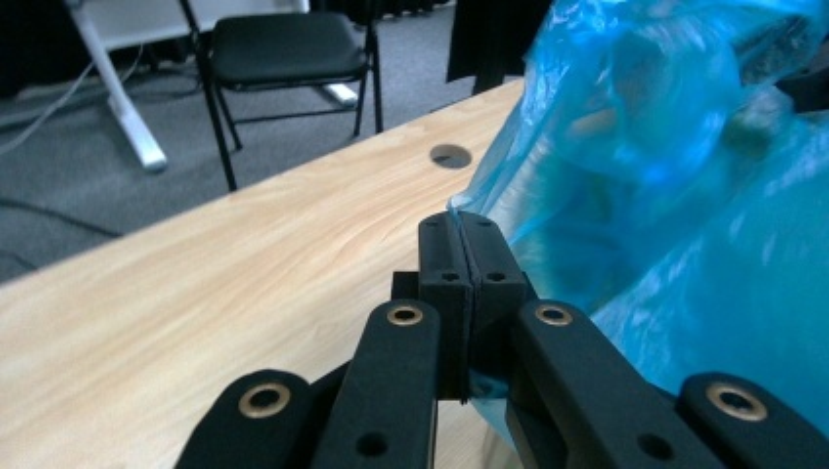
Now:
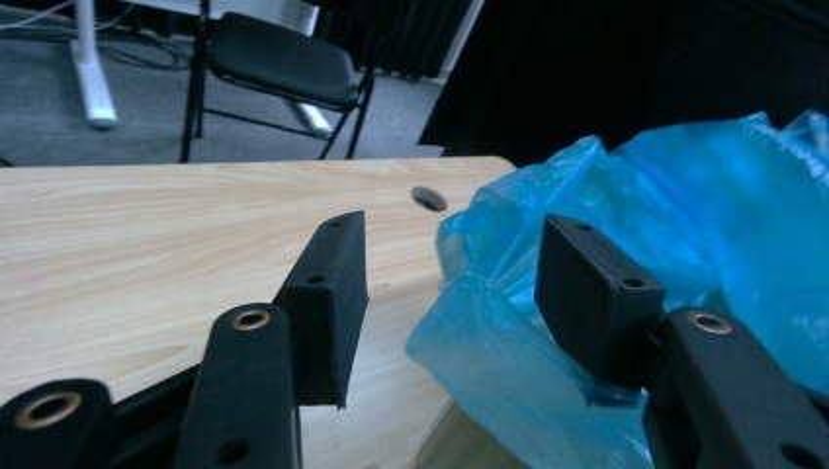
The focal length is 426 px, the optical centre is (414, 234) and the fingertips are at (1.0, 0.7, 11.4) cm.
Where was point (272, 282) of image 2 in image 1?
[305, 302]
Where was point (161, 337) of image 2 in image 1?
[212, 390]
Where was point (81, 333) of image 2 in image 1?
[144, 405]
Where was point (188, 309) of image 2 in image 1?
[231, 355]
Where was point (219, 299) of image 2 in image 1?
[258, 336]
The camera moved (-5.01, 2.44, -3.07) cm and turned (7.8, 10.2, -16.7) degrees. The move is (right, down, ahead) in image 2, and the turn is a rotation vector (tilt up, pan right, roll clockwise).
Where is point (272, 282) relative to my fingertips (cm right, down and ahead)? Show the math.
In image 1: (305, 302)
Lens distortion: small
Corrected for the turn = (305, 302) rotated by (-7.8, -10.2, 16.7) degrees = (190, 320)
Shift in x = 190 - 272 = -82 px
Pixels from centre = 190 - 414 = -224 px
Depth = (focal length * move right - pixels from centre * move ahead) / shift = (426 * (-5.01) - (-224) * (-3.07)) / (-82) = (-2134.26 - 687.68) / (-82) = -2821.94 / (-82) = 34.4 cm
Right of the camera = (x - centre x) * depth / focal length = (272 - 414) * 34.4 / 426 = -11.5 cm
Down from the camera = (y - centre y) * depth / focal length = (282 - 234) * 34.4 / 426 = 3.9 cm
Offset = (right, down, depth) - fingertips = (-11.5, 3.9, 34.4) - (1.0, 0.7, 11.4) = (-12.5, 3.2, 23.0) cm
Would the fingertips close on that exact spot? no
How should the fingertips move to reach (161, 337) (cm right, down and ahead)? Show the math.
In image 1: (212, 390)
Lens distortion: small
Corrected for the turn = (212, 390) rotated by (-7.8, -10.2, 16.7) degrees = (40, 393)
Shift in x = 40 - 161 = -121 px
Pixels from centre = 40 - 414 = -374 px
Depth = (focal length * move right - pixels from centre * move ahead) / shift = (426 * (-5.01) - (-374) * (-3.07)) / (-121) = (-2134.26 - 1148.18) / (-121) = -3282.44 / (-121) = 27.1 cm
Right of the camera ~ -16.3 cm
Down from the camera ~ 6.6 cm
Offset = (right, down, depth) - fingertips = (-16.3, 6.6, 27.1) - (1.0, 0.7, 11.4) = (-17.3, 5.9, 15.7) cm
Would the fingertips close on that exact spot? no
